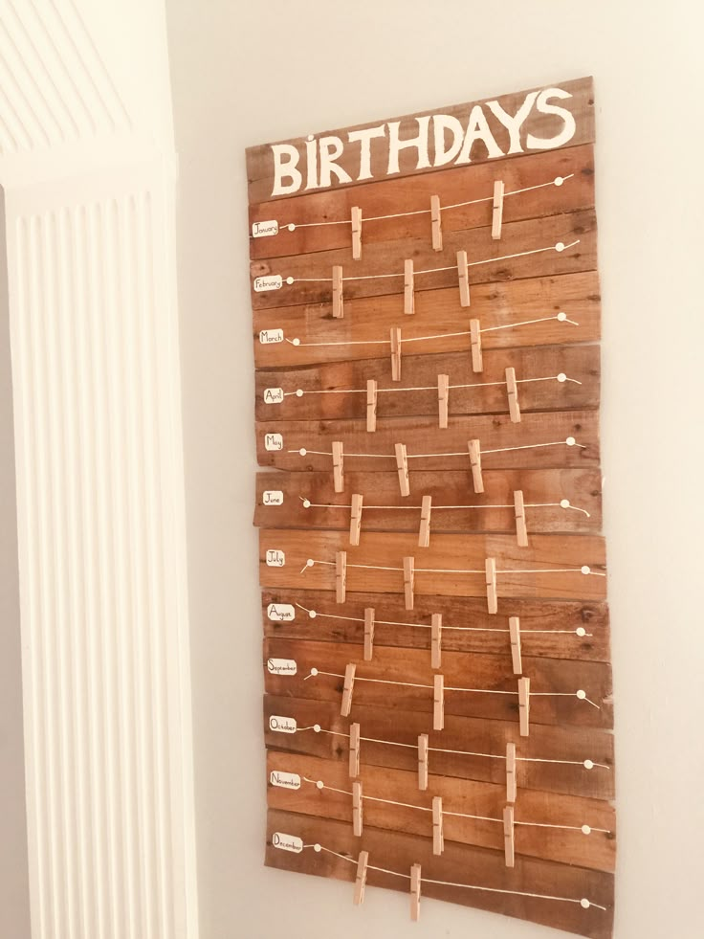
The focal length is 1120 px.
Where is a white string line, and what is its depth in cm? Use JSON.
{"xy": [463, 885], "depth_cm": 137.6}
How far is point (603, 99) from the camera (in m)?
1.33
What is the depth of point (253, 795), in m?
1.51
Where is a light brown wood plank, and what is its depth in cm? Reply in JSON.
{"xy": [451, 740], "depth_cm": 138.7}
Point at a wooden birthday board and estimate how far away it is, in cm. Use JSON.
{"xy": [436, 509], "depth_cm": 139.6}
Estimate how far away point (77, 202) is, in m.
1.56
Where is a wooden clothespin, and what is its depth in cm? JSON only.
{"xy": [509, 837], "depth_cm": 133.9}
